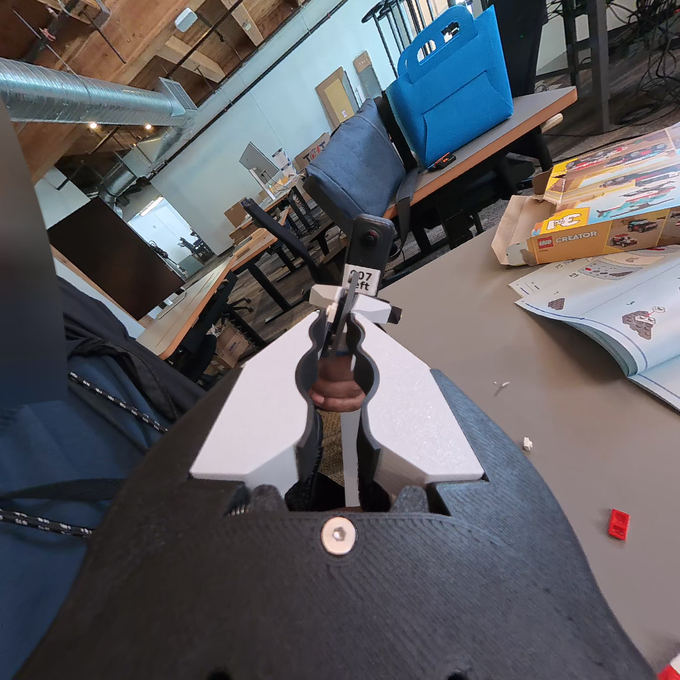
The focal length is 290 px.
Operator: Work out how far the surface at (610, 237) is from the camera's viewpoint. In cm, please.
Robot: 32.2cm
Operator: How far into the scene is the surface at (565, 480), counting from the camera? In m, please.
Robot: 0.217m
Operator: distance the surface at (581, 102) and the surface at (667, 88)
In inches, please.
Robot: 26.7in
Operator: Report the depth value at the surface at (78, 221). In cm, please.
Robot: 181.4cm
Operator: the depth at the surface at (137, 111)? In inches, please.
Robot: 150.3in
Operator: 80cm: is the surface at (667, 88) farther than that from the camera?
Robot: Yes
